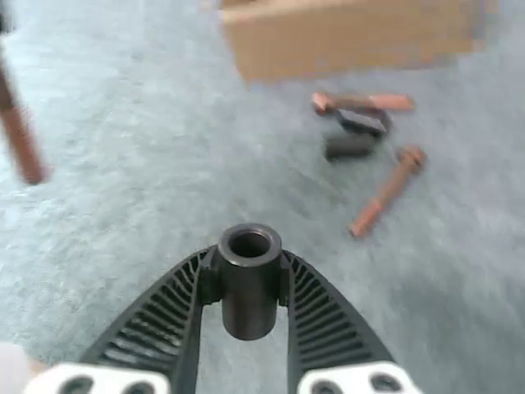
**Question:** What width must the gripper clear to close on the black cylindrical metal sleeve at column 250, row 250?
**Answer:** 2 cm

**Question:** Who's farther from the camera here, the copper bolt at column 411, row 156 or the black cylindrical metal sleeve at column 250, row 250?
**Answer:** the copper bolt

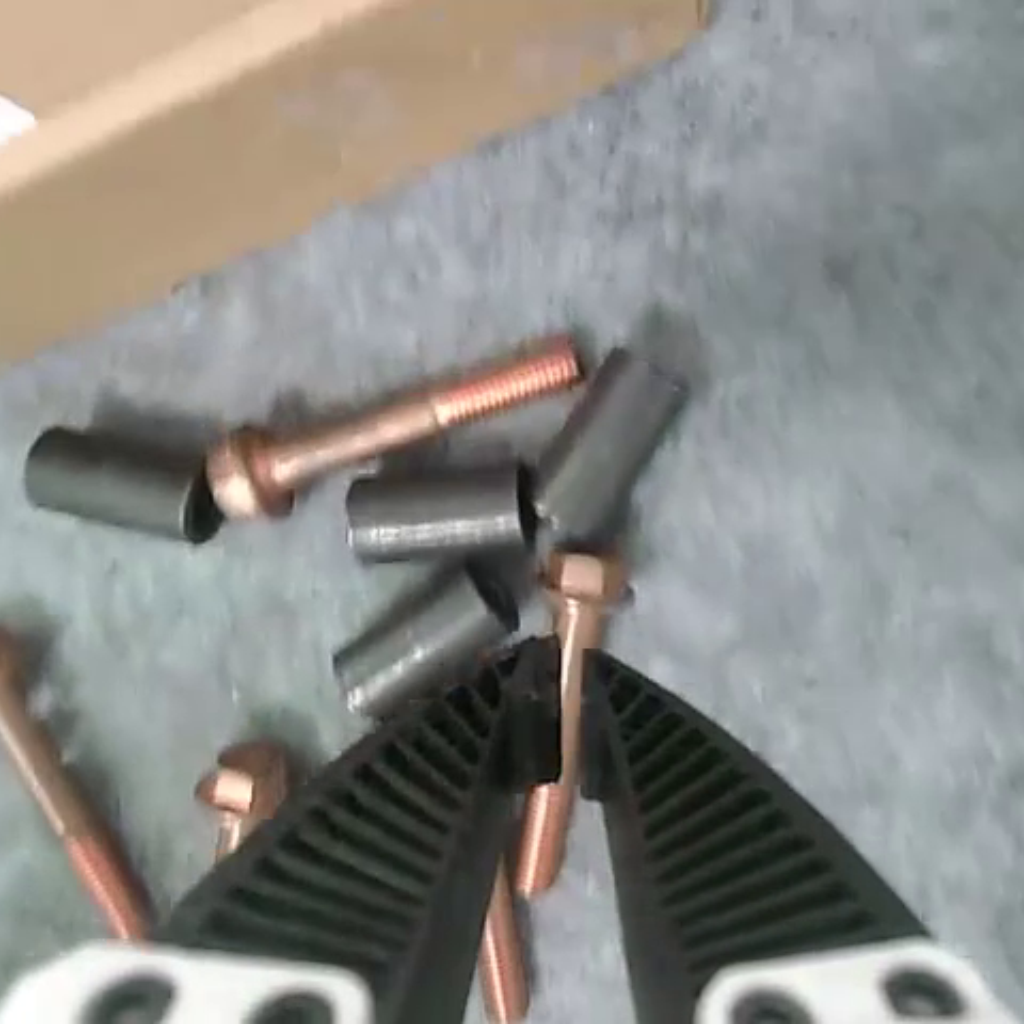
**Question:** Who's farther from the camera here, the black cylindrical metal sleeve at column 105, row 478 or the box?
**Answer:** the black cylindrical metal sleeve

